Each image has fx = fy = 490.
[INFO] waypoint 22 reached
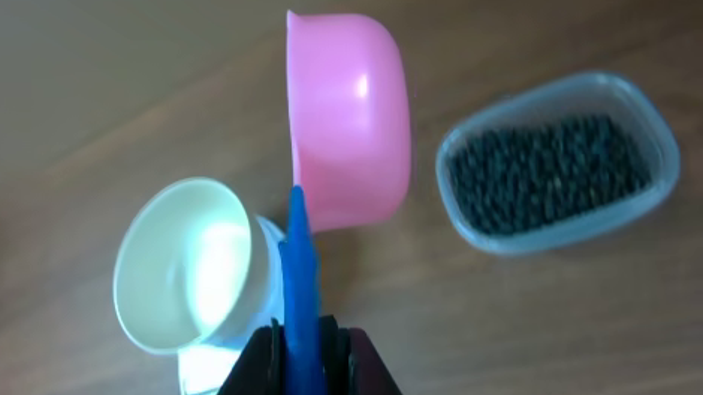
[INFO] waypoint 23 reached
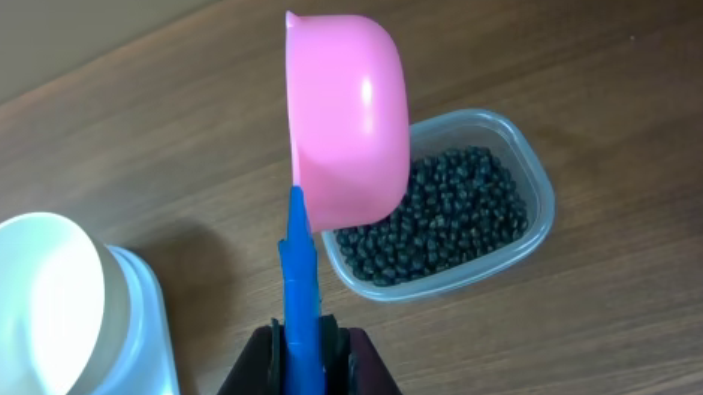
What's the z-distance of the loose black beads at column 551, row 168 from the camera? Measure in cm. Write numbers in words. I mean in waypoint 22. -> forty centimetres
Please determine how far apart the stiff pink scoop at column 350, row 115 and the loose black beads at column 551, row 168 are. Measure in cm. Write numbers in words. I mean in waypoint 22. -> thirty-two centimetres
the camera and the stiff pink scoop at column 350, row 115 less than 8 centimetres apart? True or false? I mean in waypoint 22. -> false
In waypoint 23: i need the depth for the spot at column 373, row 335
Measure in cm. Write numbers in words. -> forty centimetres
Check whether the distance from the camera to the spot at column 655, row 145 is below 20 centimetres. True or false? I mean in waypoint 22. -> false
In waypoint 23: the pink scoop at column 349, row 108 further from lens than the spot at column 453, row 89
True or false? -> false
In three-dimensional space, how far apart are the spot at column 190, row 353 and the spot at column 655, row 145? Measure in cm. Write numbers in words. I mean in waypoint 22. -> forty-six centimetres
